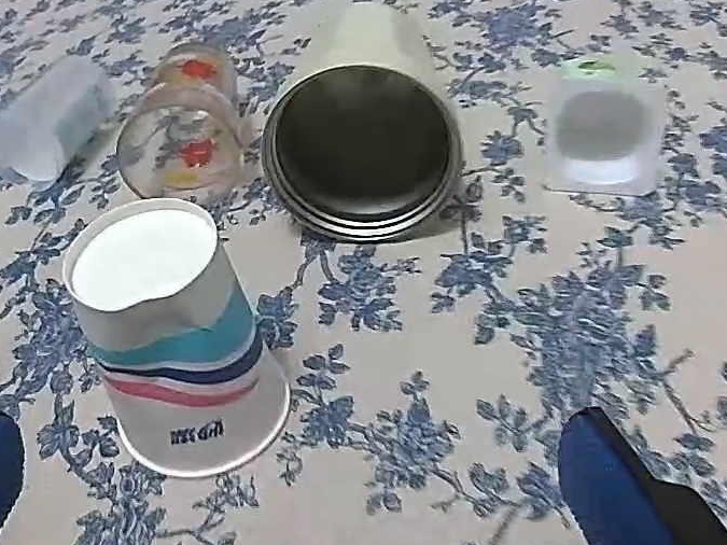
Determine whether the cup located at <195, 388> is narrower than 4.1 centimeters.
no
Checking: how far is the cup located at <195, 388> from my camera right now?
It's 0.214 meters away.
